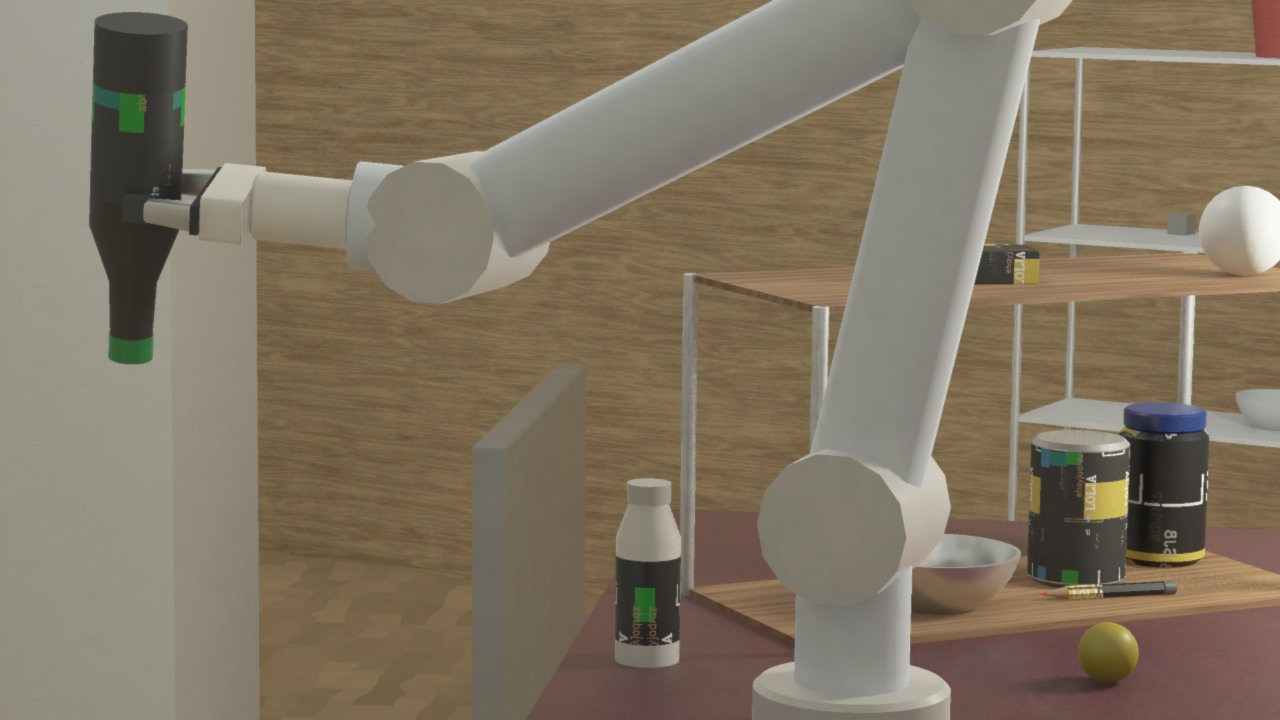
Question: What is the distance between the camera and the bottle near (135, 163)?
[A] 0.44 m [B] 0.21 m [C] 1.94 m [D] 0.92 m
Answer: [C]

Question: Say whether the ball near (1108, 652) is located less than 3 m from the camera that shot this.
[A] No [B] Yes
Answer: [B]

Question: I'd like the distance from the camera to the pencil near (1114, 590).
[A] 2.21 m [B] 4.73 m
Answer: [A]

Question: camera to the point at (962, 248) distance pls
[A] 3.56 m [B] 1.76 m
Answer: [B]

Question: I need to know which of the jar near (1166, 483) and the point at (866, 56) is farther from the camera.
[A] the point at (866, 56) [B] the jar near (1166, 483)
Answer: [B]

Question: Where along the depth axis is the point at (1191, 410), counting from the camera?
[A] 2.32 m [B] 4.19 m
Answer: [A]

Question: Would you say the point at (811, 535) is behind the point at (100, 547), depth-wise, from the camera's view?
[A] No [B] Yes
Answer: [A]

Question: I'd like the distance from the camera to the point at (1081, 665).
[A] 1.06 m [B] 1.98 m
Answer: [B]

